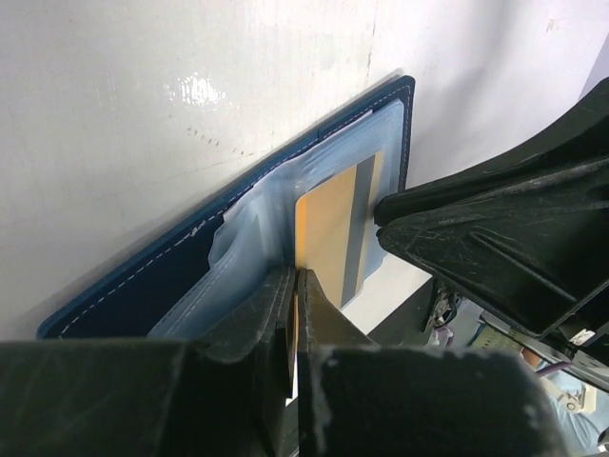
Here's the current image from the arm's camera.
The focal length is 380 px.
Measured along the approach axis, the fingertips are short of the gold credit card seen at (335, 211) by 2 cm.
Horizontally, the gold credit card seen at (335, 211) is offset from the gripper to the right.
